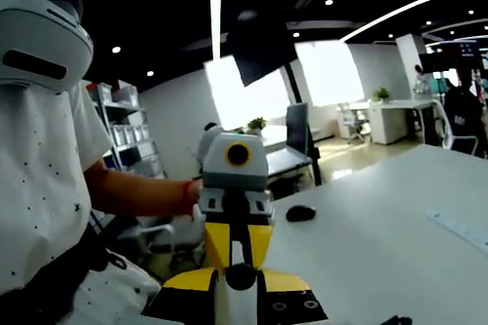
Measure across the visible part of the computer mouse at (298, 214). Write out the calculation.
Actual span ≈ 9.7 cm
Edges: (285, 214), (315, 214)
Apparent span = 315 − 285 = 30 px
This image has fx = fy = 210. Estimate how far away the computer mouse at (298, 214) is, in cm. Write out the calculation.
Distance from the camera = focal length × actual span ÷ apparent span = 210 × 9.7 ÷ 30 = 67.9 cm
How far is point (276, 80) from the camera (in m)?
4.228
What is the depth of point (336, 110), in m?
4.502
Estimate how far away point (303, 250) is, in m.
0.492
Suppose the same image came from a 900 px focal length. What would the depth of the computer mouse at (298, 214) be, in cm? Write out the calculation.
Distance from the camera = focal length × actual span ÷ apparent span = 900 × 9.7 ÷ 30 = 291.0 cm
